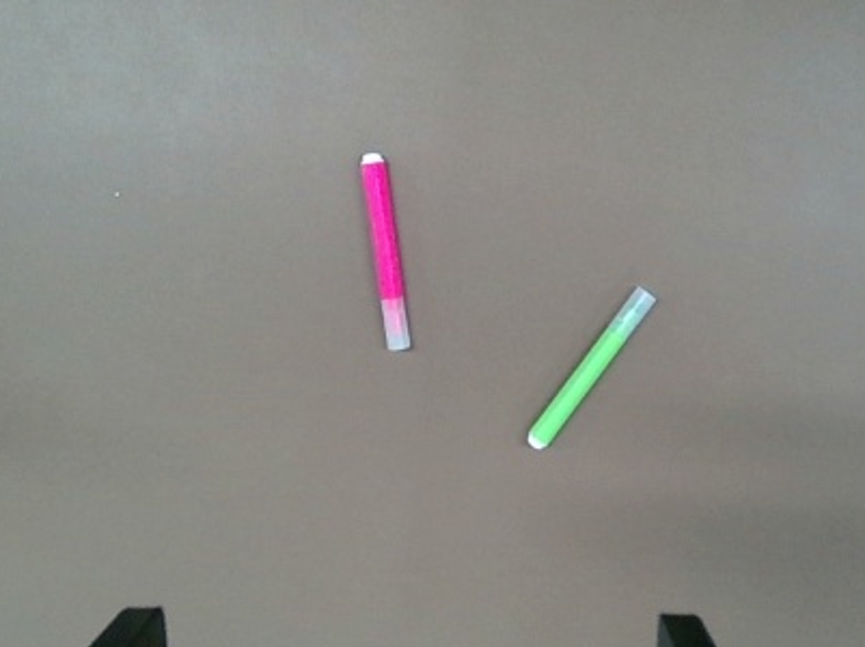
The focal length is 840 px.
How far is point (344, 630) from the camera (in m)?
0.61
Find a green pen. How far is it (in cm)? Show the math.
Position in the image: (630, 315)
Endpoints: (533, 447), (647, 292)
Size in the image = sqrt((647 - 533)^2 + (447 - 292)^2) = 192 px
Actual size ≈ 13.2 cm
Depth = focal length * actual size / size in the image = 840 * 13.2 / 192 = 57.8 cm
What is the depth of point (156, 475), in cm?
59.9
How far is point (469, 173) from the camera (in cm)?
55.9
